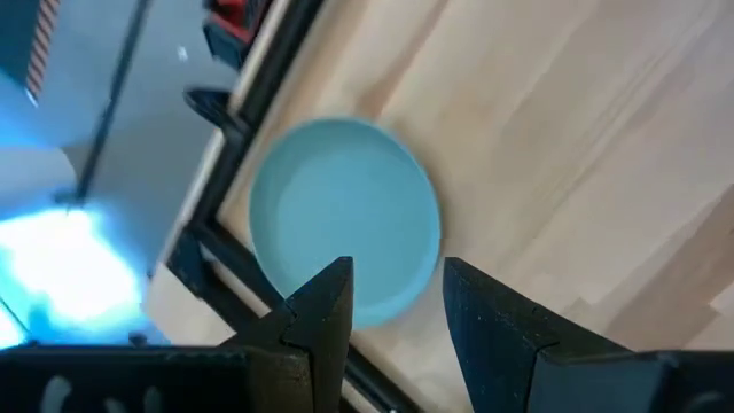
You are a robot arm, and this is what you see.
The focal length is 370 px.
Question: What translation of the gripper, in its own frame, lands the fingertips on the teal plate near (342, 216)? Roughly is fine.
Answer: Measured from the fingertips in the tool frame, the teal plate near (342, 216) lies 0.04 m to the left, 0.07 m down and 0.22 m forward.

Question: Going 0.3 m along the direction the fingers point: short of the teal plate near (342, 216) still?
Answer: No

